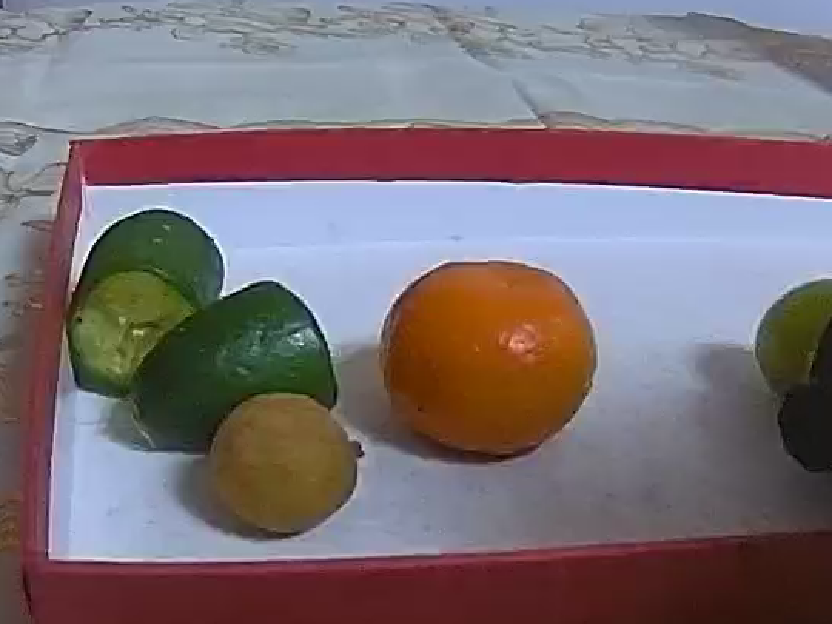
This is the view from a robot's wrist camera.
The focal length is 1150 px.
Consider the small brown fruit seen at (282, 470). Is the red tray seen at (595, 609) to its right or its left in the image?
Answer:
right
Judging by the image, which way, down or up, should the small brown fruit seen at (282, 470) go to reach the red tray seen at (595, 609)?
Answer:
down
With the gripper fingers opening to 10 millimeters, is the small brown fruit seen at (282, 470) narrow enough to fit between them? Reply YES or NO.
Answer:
NO
